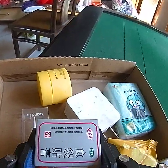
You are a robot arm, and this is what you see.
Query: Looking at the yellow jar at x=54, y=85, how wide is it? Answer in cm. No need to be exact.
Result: About 4 cm.
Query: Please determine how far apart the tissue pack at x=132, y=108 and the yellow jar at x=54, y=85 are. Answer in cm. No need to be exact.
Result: Roughly 10 cm in a straight line.
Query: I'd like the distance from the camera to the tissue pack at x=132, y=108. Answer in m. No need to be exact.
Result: 0.15 m.
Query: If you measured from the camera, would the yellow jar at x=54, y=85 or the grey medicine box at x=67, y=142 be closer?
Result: The grey medicine box is closer.
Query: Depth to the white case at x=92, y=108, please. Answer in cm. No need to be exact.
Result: Roughly 14 cm from the viewpoint.
